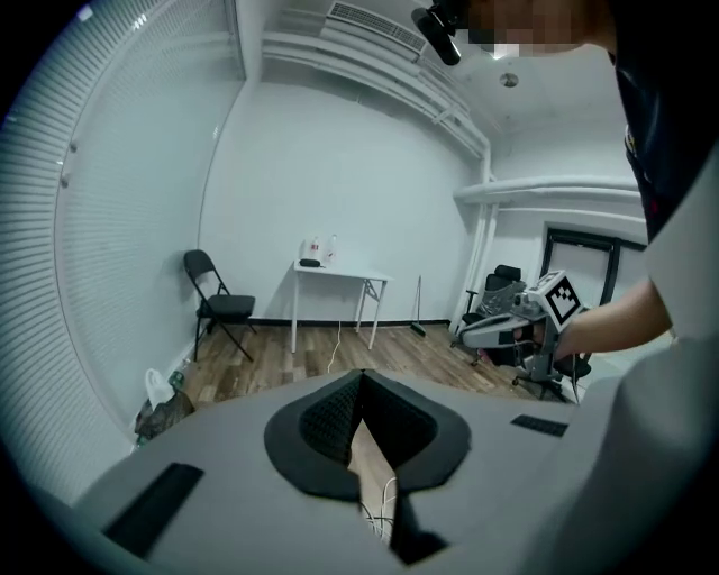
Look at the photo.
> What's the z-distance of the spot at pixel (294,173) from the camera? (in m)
1.42 metres
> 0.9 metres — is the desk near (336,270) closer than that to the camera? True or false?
false
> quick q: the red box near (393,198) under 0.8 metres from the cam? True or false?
I can't see the red box here.
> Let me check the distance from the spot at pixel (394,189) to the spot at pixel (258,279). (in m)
1.81 metres
